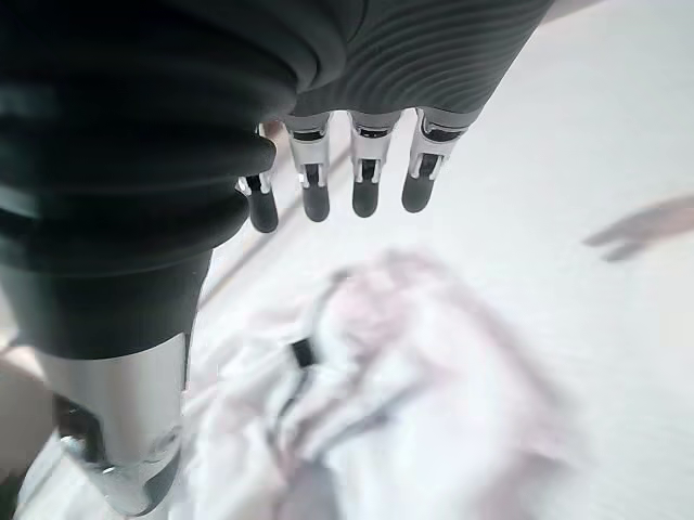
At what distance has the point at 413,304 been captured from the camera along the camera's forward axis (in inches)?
10.72

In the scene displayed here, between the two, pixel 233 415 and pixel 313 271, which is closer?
pixel 233 415

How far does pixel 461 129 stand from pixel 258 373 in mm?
229

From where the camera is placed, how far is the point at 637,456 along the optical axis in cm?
15.0

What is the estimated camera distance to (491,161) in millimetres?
350

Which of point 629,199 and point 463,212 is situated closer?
point 629,199

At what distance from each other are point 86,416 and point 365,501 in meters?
0.173

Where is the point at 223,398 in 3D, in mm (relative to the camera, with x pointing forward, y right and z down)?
(278, -86, 98)

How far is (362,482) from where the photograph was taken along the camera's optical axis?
0.646 feet

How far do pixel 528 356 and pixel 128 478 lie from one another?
0.681 ft

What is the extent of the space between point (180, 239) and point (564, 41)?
54.8cm

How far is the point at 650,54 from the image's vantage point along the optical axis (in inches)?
11.57

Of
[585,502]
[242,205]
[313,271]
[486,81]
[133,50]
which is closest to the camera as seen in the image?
[133,50]

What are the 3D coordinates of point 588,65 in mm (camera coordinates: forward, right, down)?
(346, 261, -214)

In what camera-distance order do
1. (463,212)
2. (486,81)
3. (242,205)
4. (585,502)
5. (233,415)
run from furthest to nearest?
(463,212), (233,415), (585,502), (486,81), (242,205)

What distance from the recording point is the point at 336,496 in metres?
0.198

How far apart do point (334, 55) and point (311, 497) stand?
22.2 cm

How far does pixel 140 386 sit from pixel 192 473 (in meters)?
0.229

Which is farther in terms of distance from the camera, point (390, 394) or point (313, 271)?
point (313, 271)

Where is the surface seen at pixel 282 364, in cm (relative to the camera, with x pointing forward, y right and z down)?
(27.2, -3.8, 6.9)

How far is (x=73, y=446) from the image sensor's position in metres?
0.068

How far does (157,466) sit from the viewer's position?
0.248 ft

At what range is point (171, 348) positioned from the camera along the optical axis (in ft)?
0.220
